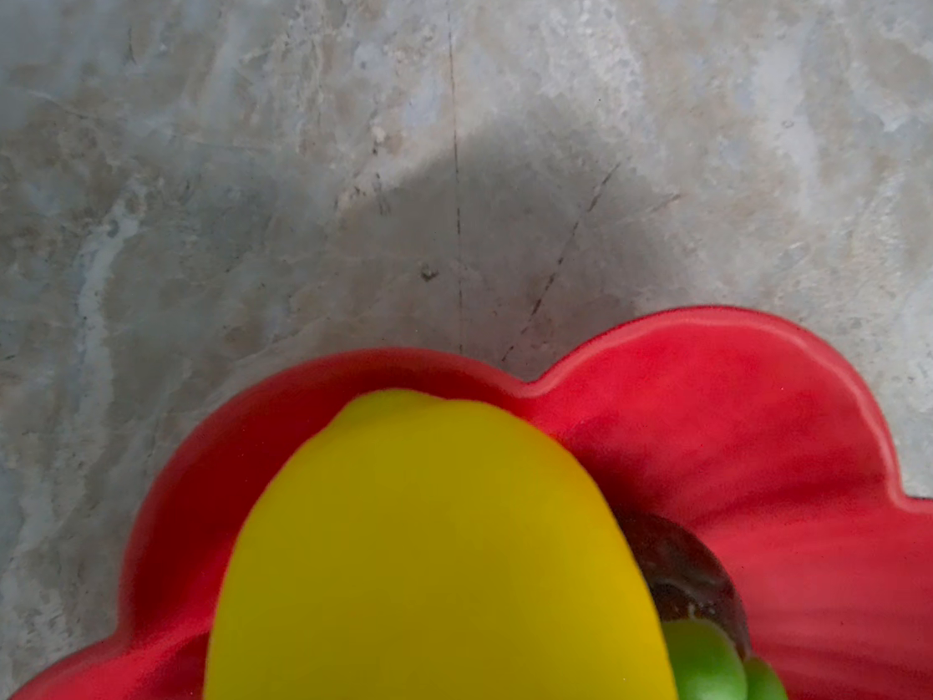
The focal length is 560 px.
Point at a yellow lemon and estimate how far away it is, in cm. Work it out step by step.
Location: (435, 646)
Edge pixels: (210, 636), (663, 636)
Size in the image = 663 - 210 = 453 px
Actual size ≈ 5.6 cm
Depth = focal length · actual size / size in the image = 560 · 5.6 / 453 = 6.9 cm
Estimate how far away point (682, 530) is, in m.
0.143
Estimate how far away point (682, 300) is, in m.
0.159
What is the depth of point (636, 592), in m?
0.072
